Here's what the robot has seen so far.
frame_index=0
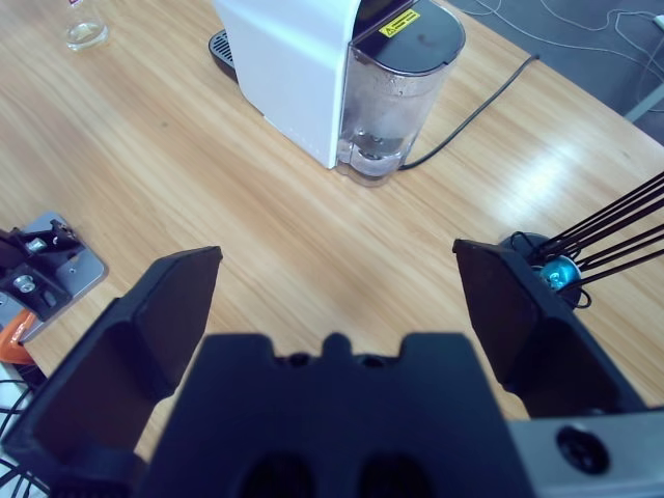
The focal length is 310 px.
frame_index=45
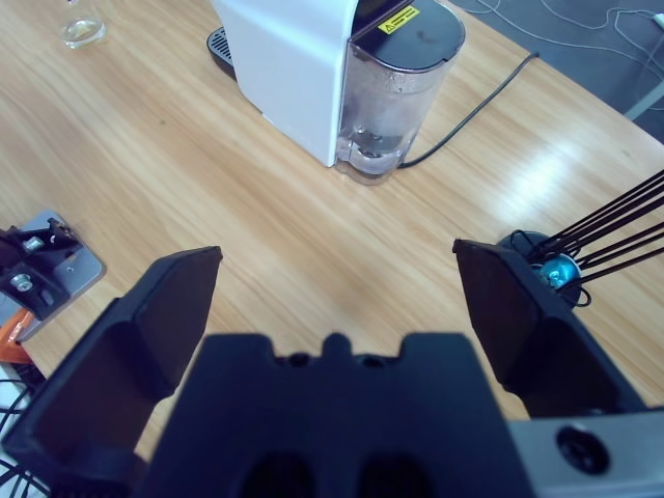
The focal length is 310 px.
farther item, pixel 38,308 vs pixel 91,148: pixel 91,148
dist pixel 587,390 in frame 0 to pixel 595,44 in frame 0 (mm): 2609
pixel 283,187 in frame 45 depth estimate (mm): 392
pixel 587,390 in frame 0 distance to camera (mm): 62
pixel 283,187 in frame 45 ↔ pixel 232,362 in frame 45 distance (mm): 359
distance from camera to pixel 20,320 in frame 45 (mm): 296
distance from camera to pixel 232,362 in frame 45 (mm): 56
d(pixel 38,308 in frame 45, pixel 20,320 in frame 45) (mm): 20
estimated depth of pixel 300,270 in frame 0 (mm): 358
